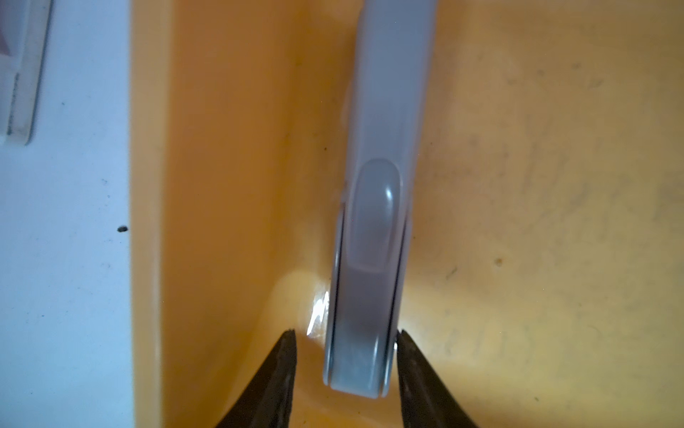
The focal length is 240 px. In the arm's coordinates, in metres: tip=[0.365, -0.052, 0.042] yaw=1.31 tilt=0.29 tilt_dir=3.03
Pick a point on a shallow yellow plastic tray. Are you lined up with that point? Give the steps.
Shallow yellow plastic tray: pixel (542, 314)
Where the gripper would land: (342, 345)
Error right in the picture ≈ 0.097 m
Error up in the picture ≈ -0.001 m
Picture right, in the arm's axes = (cos(yaw), sin(yaw)) = (cos(1.31), sin(1.31)) = (0.258, 0.966)
Picture up, in the arm's axes = (-sin(yaw), cos(yaw)) = (-0.966, 0.258)
Move = error right × picture right + error up × picture up = 0.097 × (0.258, 0.966) + (-0.001) × (-0.966, 0.258) = (0.026, 0.093) m
New position = tip + move = (0.365, -0.052) + (0.026, 0.093) = (0.391, 0.041) m
Distance to move = √(0.026² + 0.093²) = 0.097 m
Lined up (within 0.02 m)? 0.097 ≥ 0.02, so no
